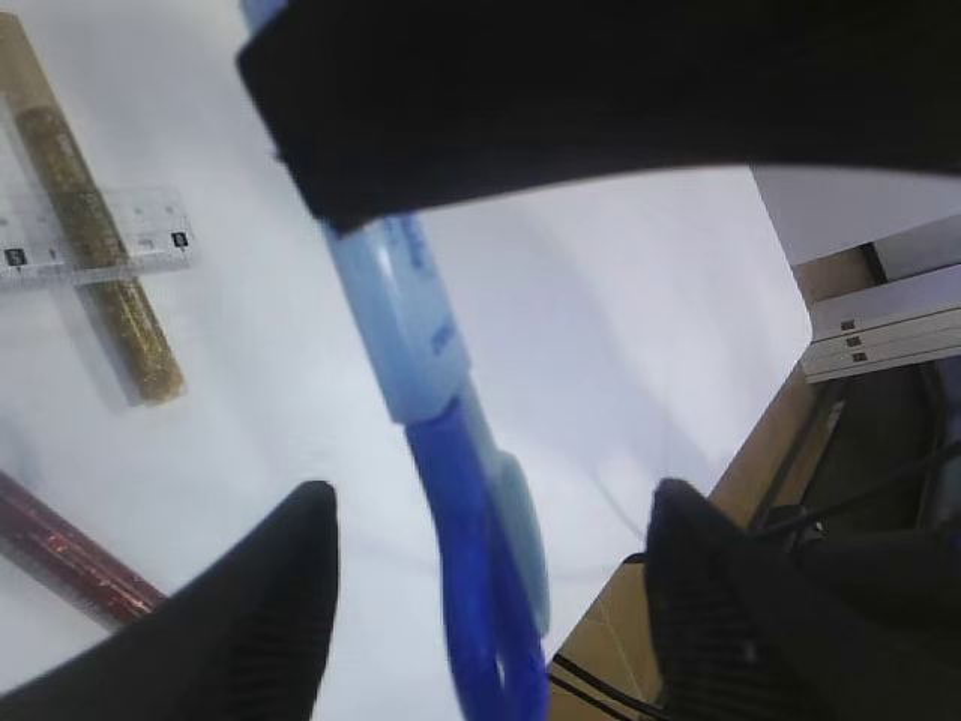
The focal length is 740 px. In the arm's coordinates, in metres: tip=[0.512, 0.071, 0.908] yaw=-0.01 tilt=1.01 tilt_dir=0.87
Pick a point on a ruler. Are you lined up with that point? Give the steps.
Ruler: at (38, 262)
Spot straight below the gripper: (130, 560)
Offset right in the image ≈ -0.041 m
Offset up in the image ≈ 0.081 m
Image right, in the arm's axes = (cos(yaw), sin(yaw)) = (cos(-0.01), sin(-0.01)) = (1.000, -0.010)
Image up, in the arm's axes = (-sin(yaw), cos(yaw)) = (0.010, 1.000)
Move = offset right * image right + offset up * image up = -0.041 * (1.000, -0.010) + 0.081 * (0.010, 1.000) = (-0.040, 0.081) m
Goal = tip + move = (0.512, 0.071) + (-0.040, 0.081) = (0.472, 0.152) m
Distance to move = sqrt((-0.040)^2 + 0.081^2) = 0.090 m
Lined up (within 0.02 m)? 0.090 >= 0.02, so no
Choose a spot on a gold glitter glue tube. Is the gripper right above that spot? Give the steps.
Gold glitter glue tube: at (81, 211)
Spot straight below the gripper: (130, 560)
Offset right in the image ≈ -0.033 m
Offset up in the image ≈ 0.102 m
Image right, in the arm's axes = (cos(yaw), sin(yaw)) = (cos(-0.01), sin(-0.01)) = (1.000, -0.010)
Image up, in the arm's axes = (-sin(yaw), cos(yaw)) = (0.010, 1.000)
Move = offset right * image right + offset up * image up = -0.033 * (1.000, -0.010) + 0.102 * (0.010, 1.000) = (-0.032, 0.102) m
Goal = tip + move = (0.512, 0.071) + (-0.032, 0.102) = (0.480, 0.173) m
Distance to move = sqrt((-0.032)^2 + 0.102^2) = 0.107 m
Lined up (within 0.02 m)? 0.107 >= 0.02, so no
